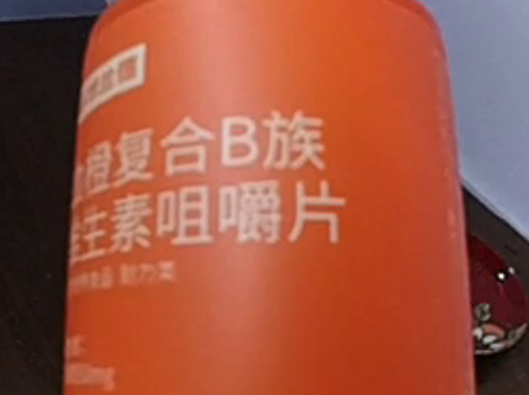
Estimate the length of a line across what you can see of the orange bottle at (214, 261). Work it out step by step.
True size ≈ 4.5 cm
Edges: (71, 261), (464, 261)
Size in the image = 464 − 71 = 393 px
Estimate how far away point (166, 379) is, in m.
0.067
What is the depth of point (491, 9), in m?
0.702
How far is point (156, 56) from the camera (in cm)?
8.0
